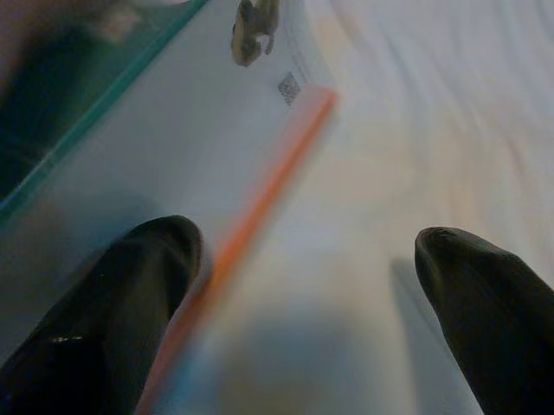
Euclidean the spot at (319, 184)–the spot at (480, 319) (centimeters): 7.7
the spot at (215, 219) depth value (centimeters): 11.8
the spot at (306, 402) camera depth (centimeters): 10.4
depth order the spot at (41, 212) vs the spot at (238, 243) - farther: spot at (238, 243)
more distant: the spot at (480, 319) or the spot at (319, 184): spot at (319, 184)
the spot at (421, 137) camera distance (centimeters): 15.4
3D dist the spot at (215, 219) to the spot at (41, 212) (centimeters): 5.2
